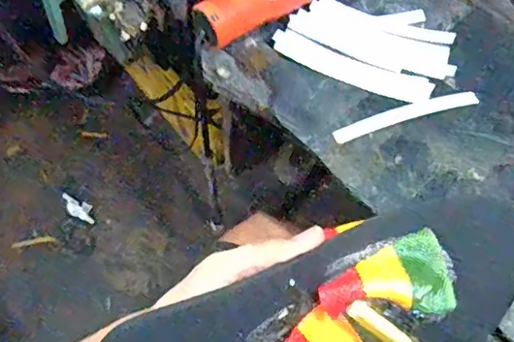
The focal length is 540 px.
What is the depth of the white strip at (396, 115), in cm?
45.2
